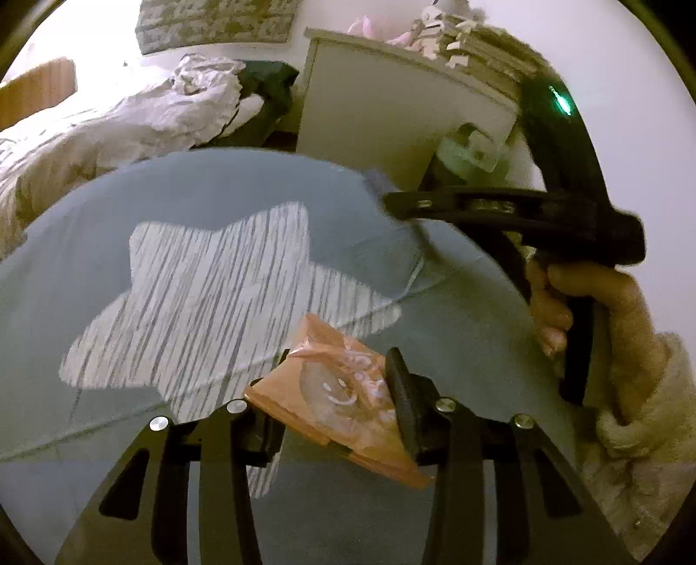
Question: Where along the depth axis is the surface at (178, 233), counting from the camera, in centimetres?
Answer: approximately 17.6 centimetres

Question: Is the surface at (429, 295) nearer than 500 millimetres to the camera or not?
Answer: yes

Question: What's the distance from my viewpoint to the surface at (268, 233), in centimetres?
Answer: approximately 19.9 centimetres

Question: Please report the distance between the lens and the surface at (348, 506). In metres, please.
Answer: approximately 0.095 metres

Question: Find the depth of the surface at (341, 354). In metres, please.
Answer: approximately 0.107 metres

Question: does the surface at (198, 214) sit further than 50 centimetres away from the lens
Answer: no

